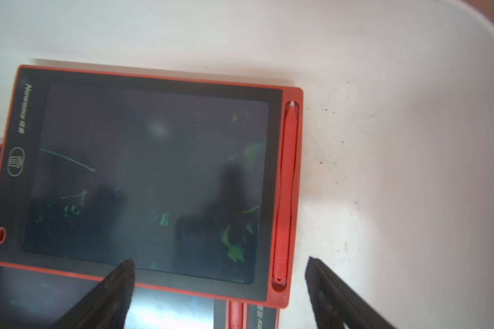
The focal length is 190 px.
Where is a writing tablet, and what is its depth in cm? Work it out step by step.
Location: (142, 163)
Opposite edges: (0, 157), (296, 199)
Apparent size = √((296 - 0)² + (199 - 157)²) = 299 px
True size ≈ 22.2 cm
Depth = focal length · true size / apparent size = 190 · 22.2 / 299 = 14.1 cm
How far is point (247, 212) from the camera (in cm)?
13.4
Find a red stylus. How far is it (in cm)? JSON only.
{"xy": [290, 121], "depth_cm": 13.6}
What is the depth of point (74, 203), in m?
0.143
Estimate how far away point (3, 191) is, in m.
0.146
